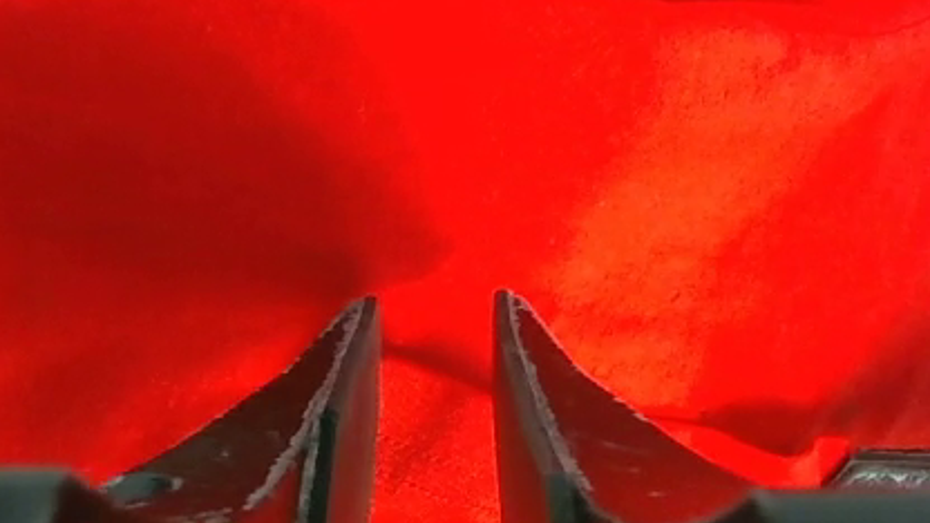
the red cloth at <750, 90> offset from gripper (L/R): 6.4 centimetres right
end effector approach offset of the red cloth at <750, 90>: 5.1 centimetres
